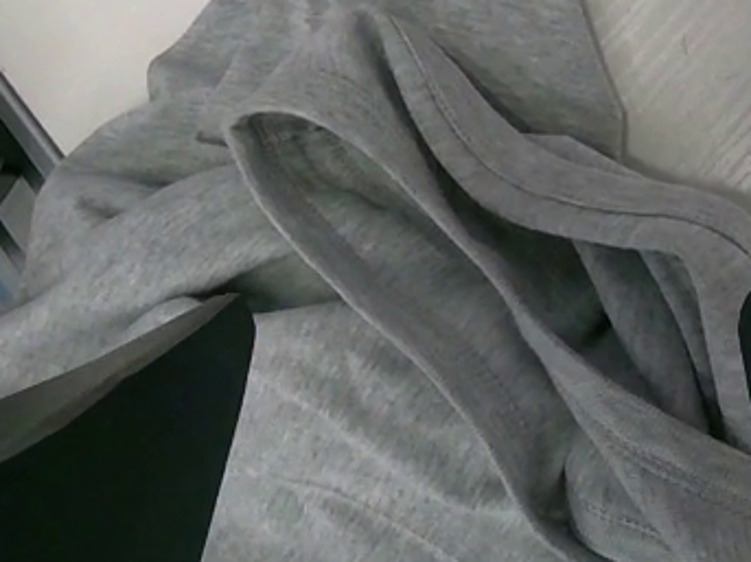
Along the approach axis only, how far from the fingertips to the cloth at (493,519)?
9mm
